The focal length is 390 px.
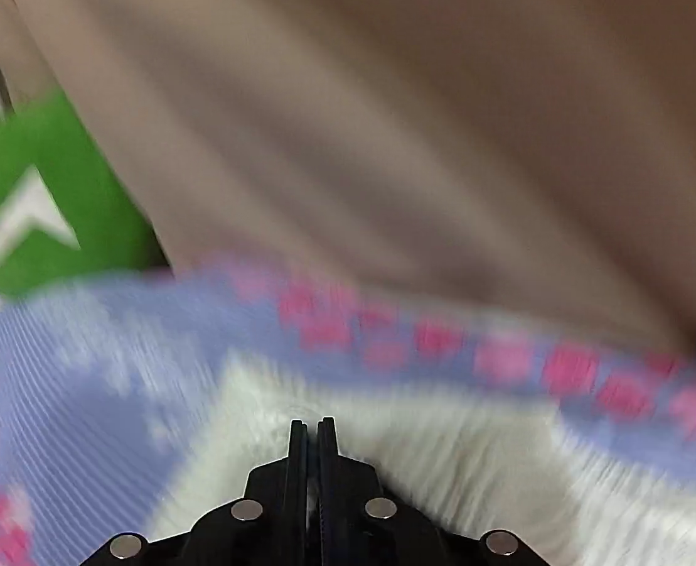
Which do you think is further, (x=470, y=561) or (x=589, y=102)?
(x=589, y=102)

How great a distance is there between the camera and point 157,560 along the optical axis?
0.191 feet

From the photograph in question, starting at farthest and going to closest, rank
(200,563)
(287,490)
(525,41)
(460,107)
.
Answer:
(460,107), (525,41), (287,490), (200,563)

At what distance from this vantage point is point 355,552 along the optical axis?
0.215 feet

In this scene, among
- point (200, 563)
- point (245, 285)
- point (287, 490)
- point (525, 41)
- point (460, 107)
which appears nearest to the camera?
point (200, 563)

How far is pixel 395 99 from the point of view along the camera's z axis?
174 millimetres

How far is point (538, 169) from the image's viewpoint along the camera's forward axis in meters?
0.161

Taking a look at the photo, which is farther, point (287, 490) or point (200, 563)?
point (287, 490)

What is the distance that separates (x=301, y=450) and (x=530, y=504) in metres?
0.081

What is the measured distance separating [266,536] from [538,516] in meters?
0.092

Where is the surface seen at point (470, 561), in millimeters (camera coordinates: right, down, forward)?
(28, 57, 63)

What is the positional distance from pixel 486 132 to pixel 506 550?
0.537 ft

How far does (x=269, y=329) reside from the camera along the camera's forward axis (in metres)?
0.197

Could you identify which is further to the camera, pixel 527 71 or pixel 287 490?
pixel 527 71

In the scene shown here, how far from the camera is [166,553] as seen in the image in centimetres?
6.1

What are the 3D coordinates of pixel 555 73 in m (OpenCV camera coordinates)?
(0.084, -0.086, 0.123)

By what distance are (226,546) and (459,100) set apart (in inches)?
7.24

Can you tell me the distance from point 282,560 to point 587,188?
0.183 m

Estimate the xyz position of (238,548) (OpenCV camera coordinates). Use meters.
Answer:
(-0.021, 0.052, 0.061)

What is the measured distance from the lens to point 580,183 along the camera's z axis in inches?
5.96

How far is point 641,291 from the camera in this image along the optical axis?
16.7 centimetres

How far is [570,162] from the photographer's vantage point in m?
0.147

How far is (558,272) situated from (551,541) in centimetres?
13.9
